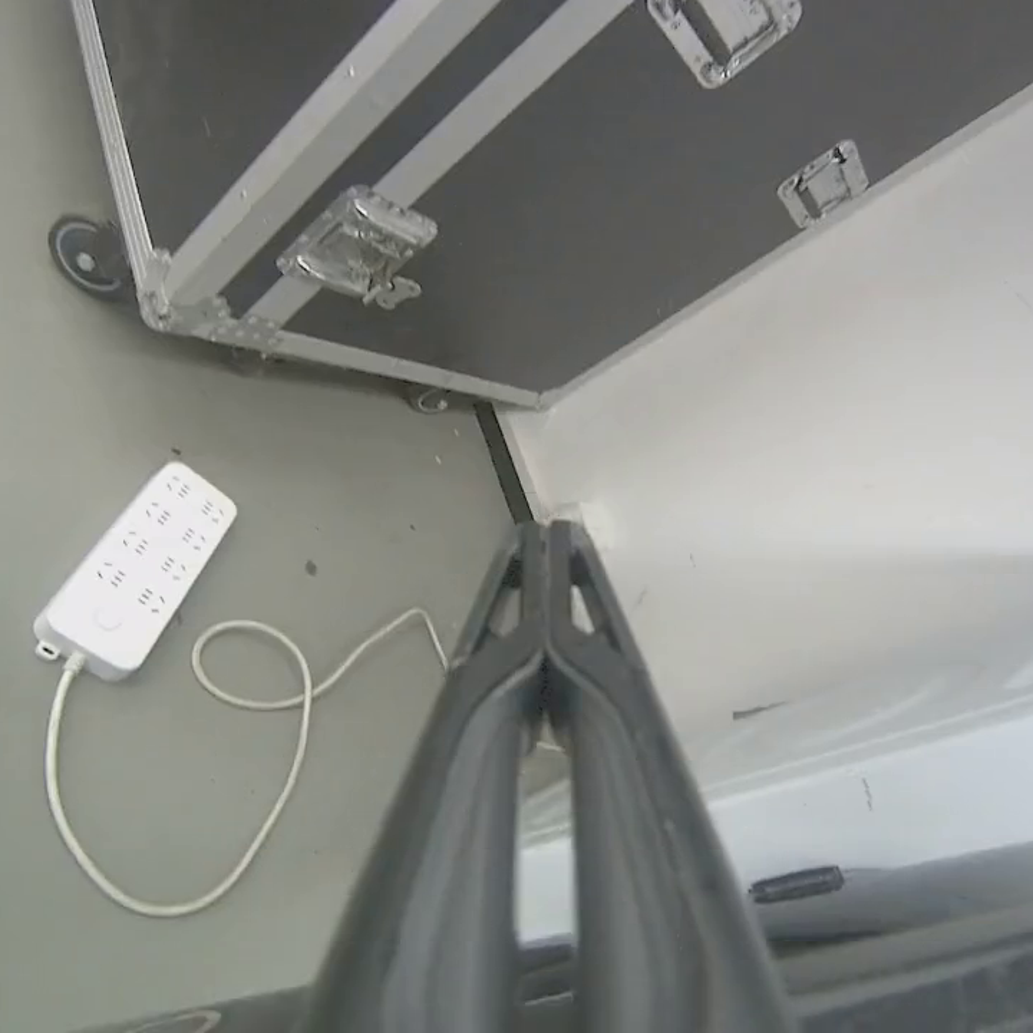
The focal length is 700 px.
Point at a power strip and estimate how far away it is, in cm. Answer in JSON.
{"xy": [104, 621], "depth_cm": 64.9}
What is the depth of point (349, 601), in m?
0.928
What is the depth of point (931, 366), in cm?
86.8
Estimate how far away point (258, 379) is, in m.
1.001
